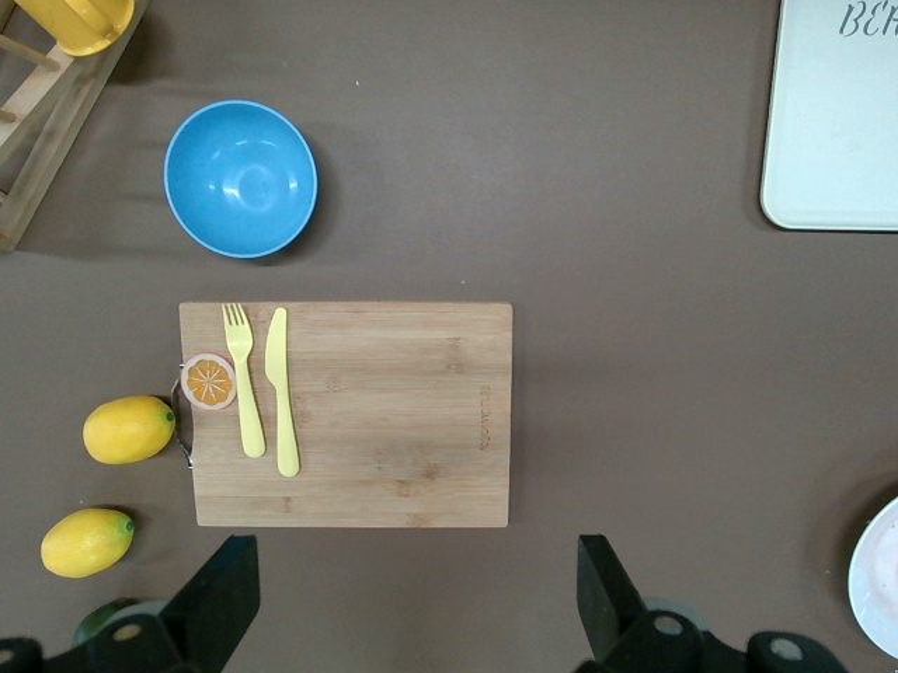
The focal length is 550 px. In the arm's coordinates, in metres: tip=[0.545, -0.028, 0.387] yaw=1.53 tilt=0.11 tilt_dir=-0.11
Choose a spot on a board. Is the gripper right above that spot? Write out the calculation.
Board: at (352, 415)
Spot straight below the gripper: (445, 330)
Offset right in the picture ~ -0.097 m
Offset up in the picture ~ -0.085 m
Picture right, in the arm's axes = (cos(yaw), sin(yaw)) = (cos(1.53), sin(1.53)) = (0.041, 0.999)
Picture up, in the arm's axes = (-sin(yaw), cos(yaw)) = (-0.999, 0.041)
Move = offset right * picture right + offset up * picture up = -0.097 * (0.041, 0.999) + (-0.085) * (-0.999, 0.041) = (0.081, -0.100) m
New position = tip + move = (0.545, -0.028) + (0.081, -0.100) = (0.626, -0.128) m
Distance to move = sqrt(0.081**2 + (-0.100)**2) = 0.129 m
Lined up (within 0.02 m)? 0.129 >= 0.02, so no
